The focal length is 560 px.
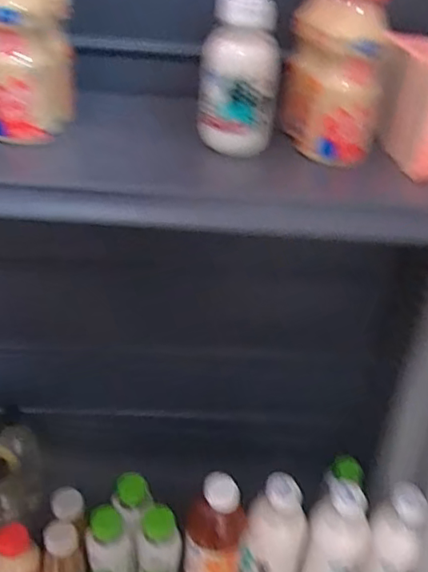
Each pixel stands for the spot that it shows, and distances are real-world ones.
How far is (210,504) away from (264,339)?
29.1 cm

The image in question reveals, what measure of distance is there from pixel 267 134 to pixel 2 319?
1.820 ft

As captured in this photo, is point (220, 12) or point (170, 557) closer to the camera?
point (220, 12)

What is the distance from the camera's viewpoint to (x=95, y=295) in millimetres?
868

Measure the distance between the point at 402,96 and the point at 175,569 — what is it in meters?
0.690

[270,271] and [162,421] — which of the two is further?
[162,421]

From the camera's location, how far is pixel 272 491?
0.744 meters

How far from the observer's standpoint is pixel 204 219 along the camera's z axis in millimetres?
452

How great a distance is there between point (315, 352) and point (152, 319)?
10.75 inches

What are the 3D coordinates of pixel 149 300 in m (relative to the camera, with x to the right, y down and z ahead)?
(-0.101, 0.022, 0.883)

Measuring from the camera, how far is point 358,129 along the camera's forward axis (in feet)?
1.675

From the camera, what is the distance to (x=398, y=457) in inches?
34.97

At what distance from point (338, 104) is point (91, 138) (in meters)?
0.233

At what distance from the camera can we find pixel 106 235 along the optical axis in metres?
0.800

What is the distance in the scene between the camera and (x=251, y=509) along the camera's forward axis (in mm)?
768

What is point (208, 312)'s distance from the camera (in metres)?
0.904

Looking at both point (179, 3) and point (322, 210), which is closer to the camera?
point (322, 210)

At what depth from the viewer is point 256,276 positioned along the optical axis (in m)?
0.870

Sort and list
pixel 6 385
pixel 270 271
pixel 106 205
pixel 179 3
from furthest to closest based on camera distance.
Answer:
pixel 6 385
pixel 270 271
pixel 179 3
pixel 106 205

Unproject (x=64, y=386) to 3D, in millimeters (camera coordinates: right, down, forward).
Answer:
(-254, 171, 959)

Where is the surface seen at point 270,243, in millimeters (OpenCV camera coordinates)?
(83, -62, 835)

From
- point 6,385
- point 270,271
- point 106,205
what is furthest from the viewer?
point 6,385

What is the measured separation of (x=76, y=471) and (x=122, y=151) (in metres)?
0.764
